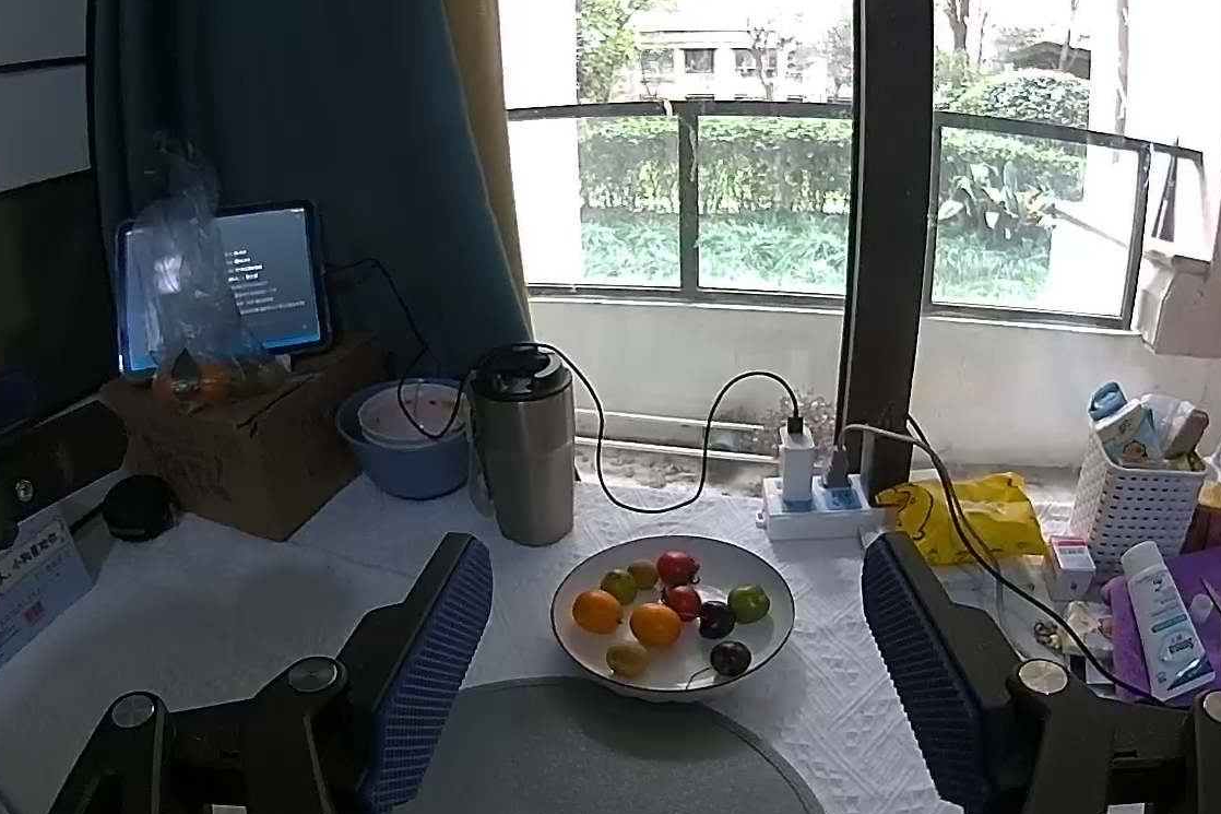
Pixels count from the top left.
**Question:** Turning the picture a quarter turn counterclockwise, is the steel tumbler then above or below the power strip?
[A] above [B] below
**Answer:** B

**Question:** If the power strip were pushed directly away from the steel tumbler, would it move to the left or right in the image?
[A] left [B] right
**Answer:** B

